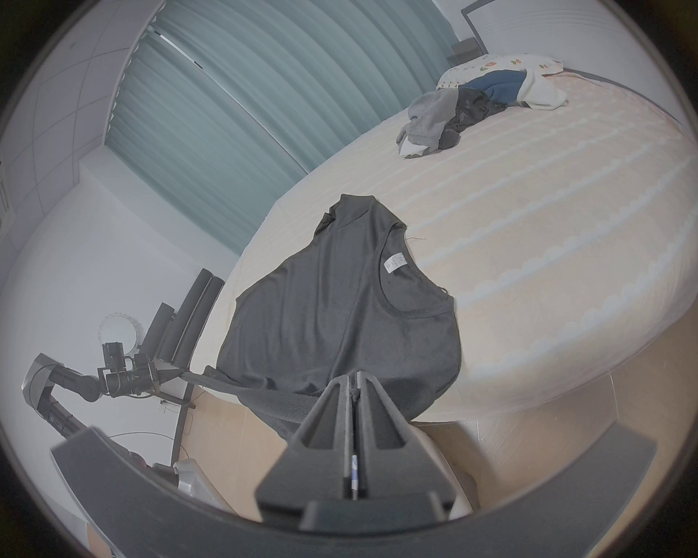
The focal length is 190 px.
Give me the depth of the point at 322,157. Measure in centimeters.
150.9
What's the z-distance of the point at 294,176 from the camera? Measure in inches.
65.7
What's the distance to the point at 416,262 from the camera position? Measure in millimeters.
256
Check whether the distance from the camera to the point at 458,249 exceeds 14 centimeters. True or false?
True
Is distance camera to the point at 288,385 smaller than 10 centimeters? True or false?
False
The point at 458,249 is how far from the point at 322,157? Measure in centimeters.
171.0
